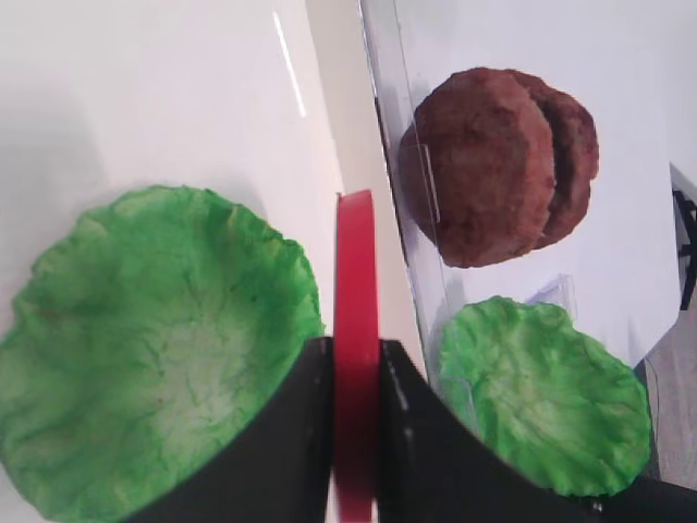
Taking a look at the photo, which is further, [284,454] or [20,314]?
[20,314]

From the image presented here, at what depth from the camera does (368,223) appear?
117 millimetres

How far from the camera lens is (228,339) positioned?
190 mm

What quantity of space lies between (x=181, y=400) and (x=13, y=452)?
1.90 inches

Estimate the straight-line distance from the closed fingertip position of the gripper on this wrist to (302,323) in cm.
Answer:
9.3

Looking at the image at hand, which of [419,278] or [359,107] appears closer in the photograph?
[359,107]

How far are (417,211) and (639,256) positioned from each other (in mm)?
300

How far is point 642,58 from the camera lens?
45.5cm

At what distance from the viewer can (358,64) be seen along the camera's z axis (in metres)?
0.23

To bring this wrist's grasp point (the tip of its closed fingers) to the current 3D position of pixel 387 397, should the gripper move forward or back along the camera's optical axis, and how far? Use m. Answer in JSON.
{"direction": "back", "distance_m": 0.030}

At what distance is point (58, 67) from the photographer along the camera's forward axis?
176 millimetres

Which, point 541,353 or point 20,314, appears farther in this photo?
point 541,353

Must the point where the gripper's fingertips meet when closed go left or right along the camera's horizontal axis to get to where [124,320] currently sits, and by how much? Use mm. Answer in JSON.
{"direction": "left", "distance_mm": 71}

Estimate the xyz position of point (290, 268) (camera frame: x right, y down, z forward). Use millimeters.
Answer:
(-23, 12, 206)

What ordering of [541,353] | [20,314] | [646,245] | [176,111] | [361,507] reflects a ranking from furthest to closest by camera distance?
[646,245] > [541,353] > [176,111] > [20,314] > [361,507]

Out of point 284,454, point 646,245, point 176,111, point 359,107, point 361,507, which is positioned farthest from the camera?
point 646,245

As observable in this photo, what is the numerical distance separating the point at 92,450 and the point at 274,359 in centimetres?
6.6

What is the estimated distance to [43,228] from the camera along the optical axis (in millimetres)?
173

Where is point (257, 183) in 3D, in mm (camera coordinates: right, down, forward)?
(-38, -22, 221)

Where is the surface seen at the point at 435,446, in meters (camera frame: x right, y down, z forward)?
(0.012, 0.029, 0.075)

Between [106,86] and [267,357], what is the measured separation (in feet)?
0.37

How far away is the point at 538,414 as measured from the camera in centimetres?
27.8

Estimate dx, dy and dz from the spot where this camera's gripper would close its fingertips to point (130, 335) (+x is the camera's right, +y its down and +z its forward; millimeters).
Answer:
(-70, 3, 48)

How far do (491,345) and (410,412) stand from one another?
0.691 feet

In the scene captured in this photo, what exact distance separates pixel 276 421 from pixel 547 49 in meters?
0.35

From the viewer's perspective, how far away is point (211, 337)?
0.19 meters

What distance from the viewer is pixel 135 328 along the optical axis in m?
0.17
